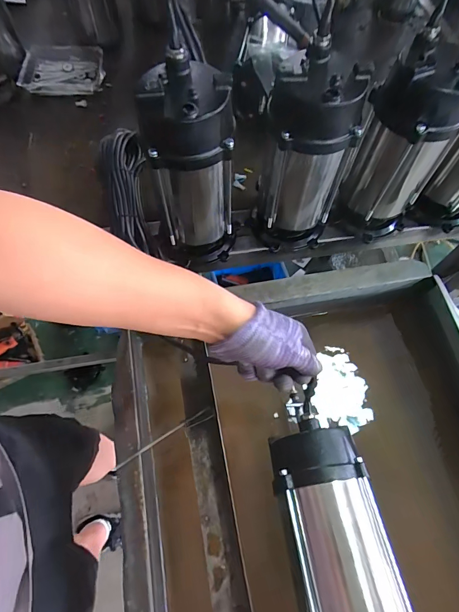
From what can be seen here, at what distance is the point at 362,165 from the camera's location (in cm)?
57.9

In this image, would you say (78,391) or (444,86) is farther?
(78,391)

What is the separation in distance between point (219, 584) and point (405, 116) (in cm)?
65.1

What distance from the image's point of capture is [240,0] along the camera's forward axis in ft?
2.884

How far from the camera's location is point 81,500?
118.0 centimetres

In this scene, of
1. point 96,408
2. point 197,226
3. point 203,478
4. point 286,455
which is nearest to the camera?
point 286,455

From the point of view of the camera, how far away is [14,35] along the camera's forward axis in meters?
0.868

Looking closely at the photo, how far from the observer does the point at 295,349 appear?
14.24 inches

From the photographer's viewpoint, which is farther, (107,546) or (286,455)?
(107,546)

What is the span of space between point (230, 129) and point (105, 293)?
10.94 inches

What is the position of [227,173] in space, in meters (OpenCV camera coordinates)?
(-0.003, -0.180, 0.477)

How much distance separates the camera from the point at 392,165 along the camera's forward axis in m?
0.543

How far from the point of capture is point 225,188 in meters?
0.509

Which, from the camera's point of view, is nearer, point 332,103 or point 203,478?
point 332,103

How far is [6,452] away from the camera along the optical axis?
19.08 inches

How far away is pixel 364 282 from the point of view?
2.065 ft

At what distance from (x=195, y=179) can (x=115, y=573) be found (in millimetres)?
1249

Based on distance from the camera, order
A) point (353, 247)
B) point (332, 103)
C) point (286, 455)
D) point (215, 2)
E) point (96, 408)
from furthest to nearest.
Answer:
point (96, 408) → point (215, 2) → point (353, 247) → point (286, 455) → point (332, 103)

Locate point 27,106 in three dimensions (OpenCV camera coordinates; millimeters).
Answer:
(-485, -478, 841)

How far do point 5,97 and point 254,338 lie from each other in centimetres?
90.1

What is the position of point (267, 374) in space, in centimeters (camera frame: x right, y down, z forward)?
(4.3, 7.6, 39.1)

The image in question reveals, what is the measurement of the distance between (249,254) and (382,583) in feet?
1.638

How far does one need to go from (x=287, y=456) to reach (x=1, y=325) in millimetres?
1284
